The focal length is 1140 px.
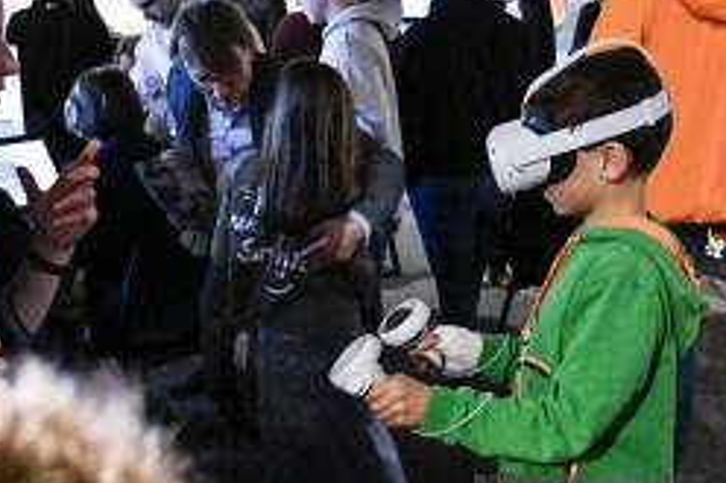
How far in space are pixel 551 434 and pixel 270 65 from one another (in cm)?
193

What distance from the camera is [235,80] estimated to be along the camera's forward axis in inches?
125

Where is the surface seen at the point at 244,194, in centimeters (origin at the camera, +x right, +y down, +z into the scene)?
(-29, -11, 282)

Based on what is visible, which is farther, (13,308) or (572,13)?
(572,13)

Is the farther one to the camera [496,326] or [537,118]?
[496,326]

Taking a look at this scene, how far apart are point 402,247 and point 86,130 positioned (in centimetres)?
327

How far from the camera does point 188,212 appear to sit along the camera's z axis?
3398 mm

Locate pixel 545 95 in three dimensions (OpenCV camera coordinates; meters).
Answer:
(0.28, -0.22, 1.77)

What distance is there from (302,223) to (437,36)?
1.81 m

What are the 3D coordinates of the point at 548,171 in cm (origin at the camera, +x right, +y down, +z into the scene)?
(27, -10, 173)

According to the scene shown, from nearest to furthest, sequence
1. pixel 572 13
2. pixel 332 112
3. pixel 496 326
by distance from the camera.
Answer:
1. pixel 332 112
2. pixel 496 326
3. pixel 572 13

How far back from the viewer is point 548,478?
1.66 metres

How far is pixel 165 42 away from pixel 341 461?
2359mm

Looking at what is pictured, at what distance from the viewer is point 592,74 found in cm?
176

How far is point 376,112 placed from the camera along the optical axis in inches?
158

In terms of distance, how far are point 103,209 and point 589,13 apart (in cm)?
235

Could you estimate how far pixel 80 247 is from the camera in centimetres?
348

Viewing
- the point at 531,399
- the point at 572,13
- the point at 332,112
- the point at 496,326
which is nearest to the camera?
the point at 531,399

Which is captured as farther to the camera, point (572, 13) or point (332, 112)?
point (572, 13)

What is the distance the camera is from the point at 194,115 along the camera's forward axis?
343 cm

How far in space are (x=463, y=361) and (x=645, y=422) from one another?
0.95 feet

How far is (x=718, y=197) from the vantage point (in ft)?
12.4

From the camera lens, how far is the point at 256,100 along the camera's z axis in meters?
3.22
